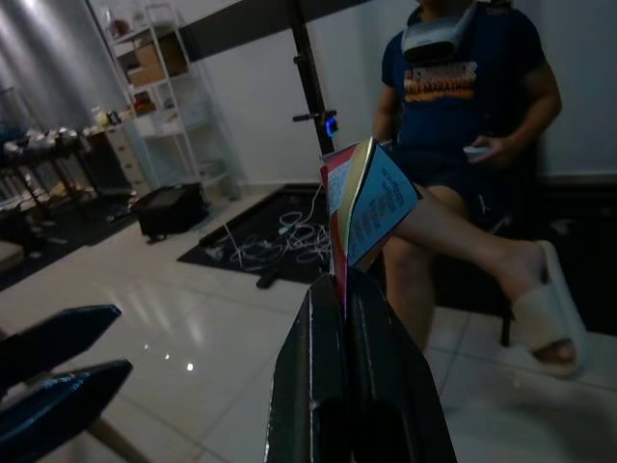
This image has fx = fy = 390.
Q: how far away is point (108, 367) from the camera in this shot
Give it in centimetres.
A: About 16.5 cm.
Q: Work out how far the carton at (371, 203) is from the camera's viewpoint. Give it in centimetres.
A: About 11.3 cm from the camera.
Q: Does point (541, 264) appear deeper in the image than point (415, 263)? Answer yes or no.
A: No
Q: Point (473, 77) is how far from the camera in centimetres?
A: It's about 101.2 cm away.
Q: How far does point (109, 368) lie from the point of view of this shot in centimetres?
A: Looks like 16.5 cm.
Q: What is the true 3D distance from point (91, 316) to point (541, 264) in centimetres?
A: Best guess: 72.4 cm.
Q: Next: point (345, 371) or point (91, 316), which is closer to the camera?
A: Should be point (345, 371).
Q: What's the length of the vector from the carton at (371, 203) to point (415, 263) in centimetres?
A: Somewhere around 74.5 cm.
